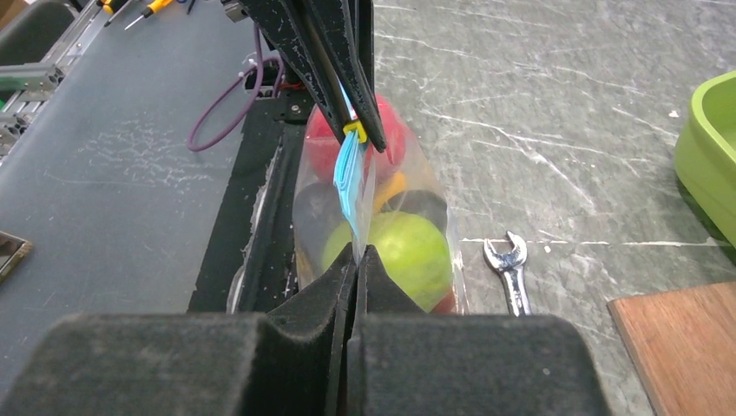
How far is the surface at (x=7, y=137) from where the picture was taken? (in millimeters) 581
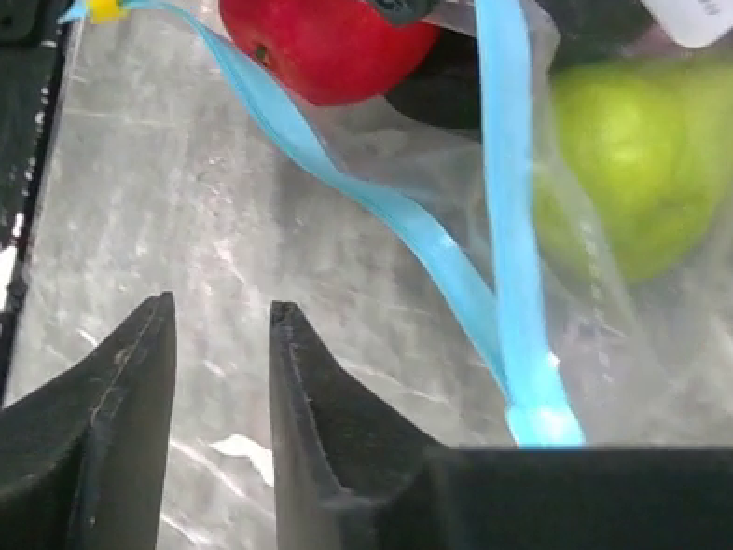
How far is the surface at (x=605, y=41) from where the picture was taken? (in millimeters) 235
